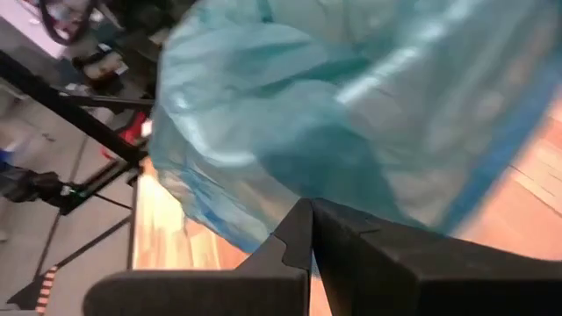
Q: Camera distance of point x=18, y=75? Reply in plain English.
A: Point x=18, y=75 sits about 0.566 m away.
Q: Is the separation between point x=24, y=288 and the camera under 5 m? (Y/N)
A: Y.
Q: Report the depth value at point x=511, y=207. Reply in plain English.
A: I'd say 0.304 m.
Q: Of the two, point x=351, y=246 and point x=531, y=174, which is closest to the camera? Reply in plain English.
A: The closer one is point x=351, y=246.
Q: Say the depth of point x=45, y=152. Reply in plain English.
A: Maybe 3.844 m.
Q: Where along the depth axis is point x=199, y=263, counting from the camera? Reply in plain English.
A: Close to 0.471 m.
